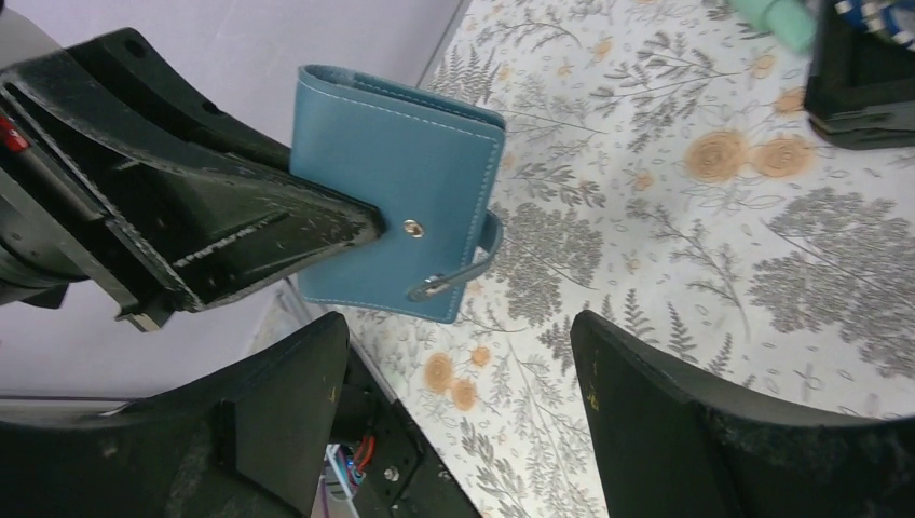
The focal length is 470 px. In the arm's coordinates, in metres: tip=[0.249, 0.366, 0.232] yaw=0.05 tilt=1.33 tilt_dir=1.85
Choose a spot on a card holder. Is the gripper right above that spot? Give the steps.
Card holder: pixel (395, 145)
Spot straight below the gripper: (697, 381)
Error right in the image ≈ -0.009 m
Error up in the image ≈ 0.061 m
Image right, in the arm's axes = (cos(yaw), sin(yaw)) = (cos(0.05), sin(0.05)) = (0.999, 0.050)
Image up, in the arm's axes = (-sin(yaw), cos(yaw)) = (-0.050, 0.999)
Move = error right × image right + error up × image up = -0.009 × (0.999, 0.050) + 0.061 × (-0.050, 0.999) = (-0.012, 0.060) m
Target = tip + move = (0.249, 0.366) + (-0.012, 0.060) = (0.237, 0.426) m
Length of the move = √((-0.012)² + 0.060²) = 0.061 m
Lined up (within 0.02 m)? 0.061 ≥ 0.02, so no
